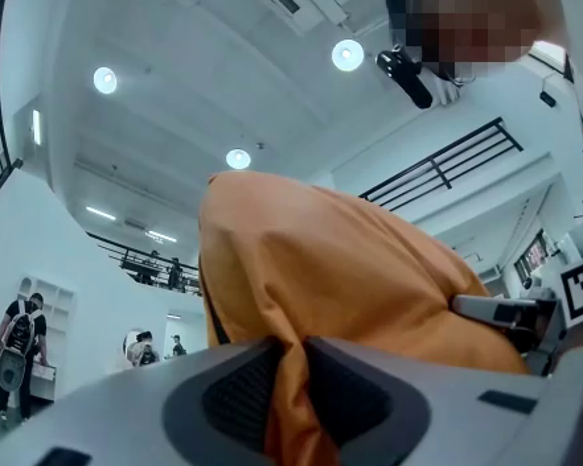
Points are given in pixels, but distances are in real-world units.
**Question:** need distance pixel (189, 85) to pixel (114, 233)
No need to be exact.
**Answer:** Around 637 centimetres

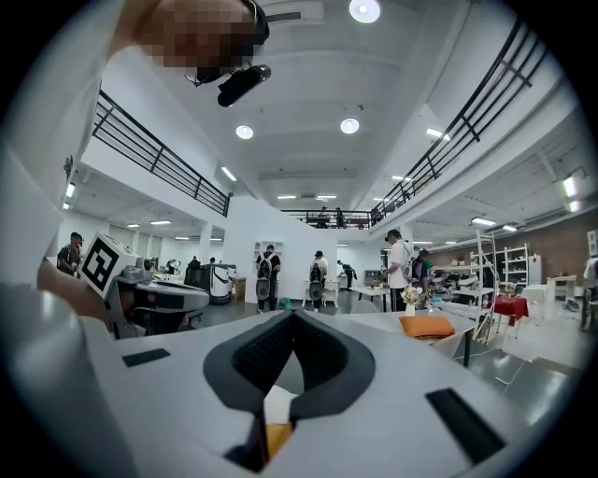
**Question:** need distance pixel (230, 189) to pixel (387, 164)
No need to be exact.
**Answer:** Around 756 centimetres

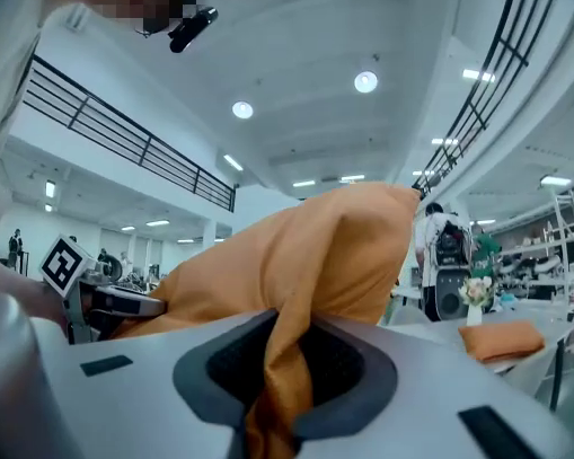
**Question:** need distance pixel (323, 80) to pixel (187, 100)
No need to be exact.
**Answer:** Around 393 centimetres

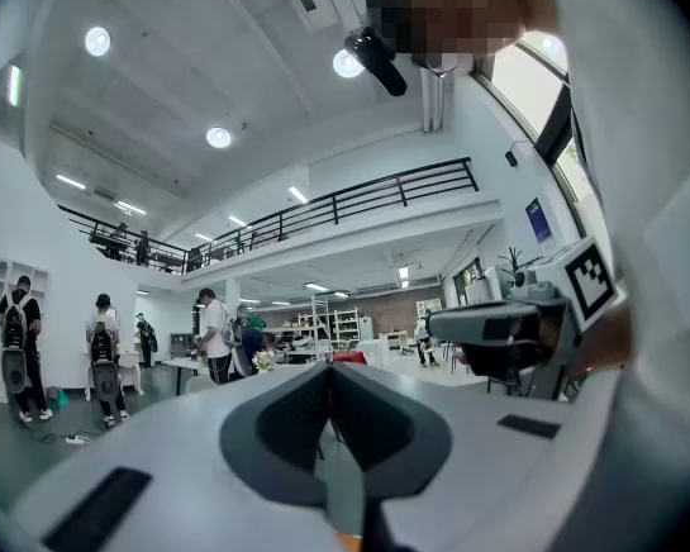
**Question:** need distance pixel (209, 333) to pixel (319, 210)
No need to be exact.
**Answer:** Around 295 centimetres

